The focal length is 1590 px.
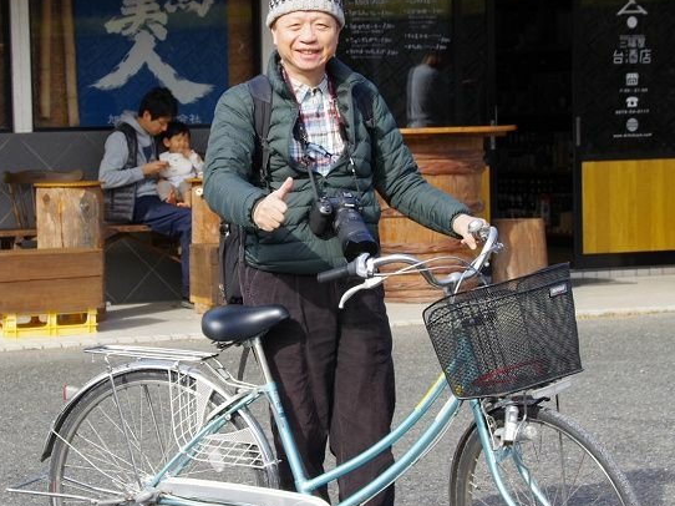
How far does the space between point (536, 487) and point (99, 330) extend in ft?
21.7

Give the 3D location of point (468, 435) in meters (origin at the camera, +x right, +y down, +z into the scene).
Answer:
(0.38, 0.52, 4.61)

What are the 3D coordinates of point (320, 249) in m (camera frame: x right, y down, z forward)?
(-0.05, -0.01, 4.89)

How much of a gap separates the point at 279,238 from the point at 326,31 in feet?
2.15

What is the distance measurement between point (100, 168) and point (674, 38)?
16.7ft

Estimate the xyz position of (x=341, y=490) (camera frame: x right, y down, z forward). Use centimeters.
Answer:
(1, 72, 486)

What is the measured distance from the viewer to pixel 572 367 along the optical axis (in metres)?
4.33

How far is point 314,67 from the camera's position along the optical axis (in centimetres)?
492

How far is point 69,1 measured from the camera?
12.2m

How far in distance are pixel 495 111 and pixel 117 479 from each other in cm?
889

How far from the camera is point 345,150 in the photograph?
16.3 ft

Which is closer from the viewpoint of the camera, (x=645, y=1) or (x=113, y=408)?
(x=113, y=408)

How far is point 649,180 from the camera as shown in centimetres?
1353

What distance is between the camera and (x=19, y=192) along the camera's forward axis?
11.9 m

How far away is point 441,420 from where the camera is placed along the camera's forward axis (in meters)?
4.62

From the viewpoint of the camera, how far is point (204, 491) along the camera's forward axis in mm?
4732

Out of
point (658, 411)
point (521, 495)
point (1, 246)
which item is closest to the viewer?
point (521, 495)

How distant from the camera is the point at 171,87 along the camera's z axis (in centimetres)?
1259

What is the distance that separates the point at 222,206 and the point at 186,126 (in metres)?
7.53

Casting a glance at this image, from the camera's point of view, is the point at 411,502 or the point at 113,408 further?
the point at 411,502

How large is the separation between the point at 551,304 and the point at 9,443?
3.76 meters

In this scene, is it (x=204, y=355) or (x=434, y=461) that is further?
(x=434, y=461)

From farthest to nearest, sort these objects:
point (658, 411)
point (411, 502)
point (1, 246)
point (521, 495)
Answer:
point (1, 246) > point (658, 411) > point (411, 502) > point (521, 495)
